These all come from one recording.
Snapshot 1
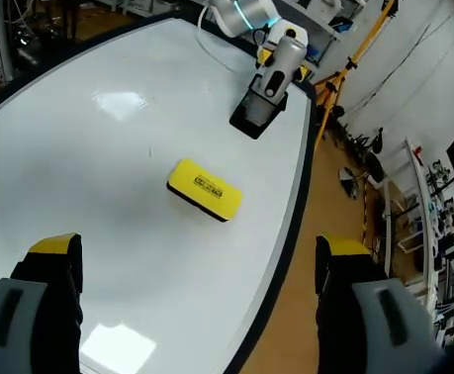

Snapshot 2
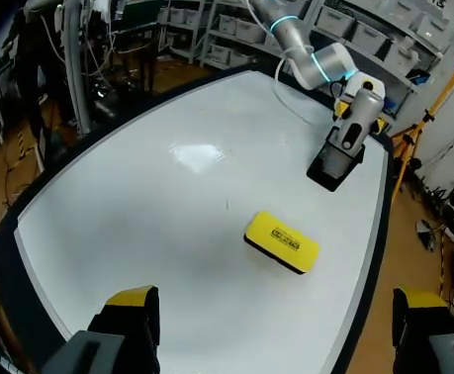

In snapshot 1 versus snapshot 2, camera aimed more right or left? right
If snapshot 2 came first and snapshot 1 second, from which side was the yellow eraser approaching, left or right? right
